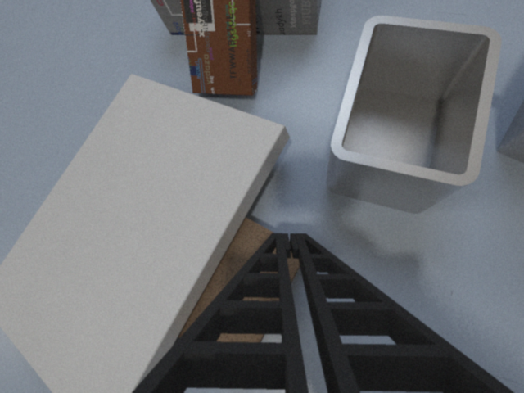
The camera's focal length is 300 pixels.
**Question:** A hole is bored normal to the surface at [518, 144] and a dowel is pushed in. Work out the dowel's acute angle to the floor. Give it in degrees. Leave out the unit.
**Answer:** 0

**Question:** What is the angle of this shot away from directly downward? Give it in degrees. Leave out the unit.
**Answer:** 18

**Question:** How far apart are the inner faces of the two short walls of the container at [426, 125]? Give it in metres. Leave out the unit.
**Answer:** 0.065

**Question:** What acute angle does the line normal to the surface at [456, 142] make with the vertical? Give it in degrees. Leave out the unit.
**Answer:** 90

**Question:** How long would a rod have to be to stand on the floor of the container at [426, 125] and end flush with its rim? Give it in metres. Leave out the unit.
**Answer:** 0.049

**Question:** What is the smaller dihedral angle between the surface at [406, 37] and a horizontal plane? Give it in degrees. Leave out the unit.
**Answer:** 90

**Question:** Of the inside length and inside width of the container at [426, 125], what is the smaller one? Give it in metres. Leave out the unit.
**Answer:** 0.048

